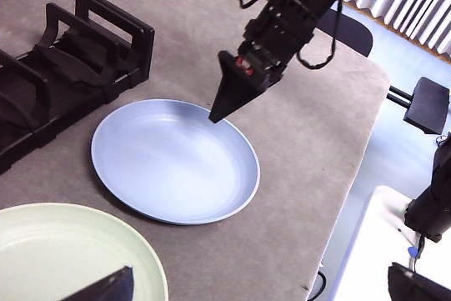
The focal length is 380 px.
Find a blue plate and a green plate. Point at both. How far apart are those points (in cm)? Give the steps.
Blue plate: pixel (182, 168), depth ≈ 47.4 cm
Green plate: pixel (52, 249), depth ≈ 35.7 cm
Gap across the image ≈ 12.9 cm
Depth gap = 47.4 - 35.7 = 11.7 cm
Distance = sqrt(gap across the image^2 + depth gap^2) = sqrt(12.9^2 + 11.7^2) = 17.4 cm
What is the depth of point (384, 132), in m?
2.099
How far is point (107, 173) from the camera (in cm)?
42.3
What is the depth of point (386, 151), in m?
1.996
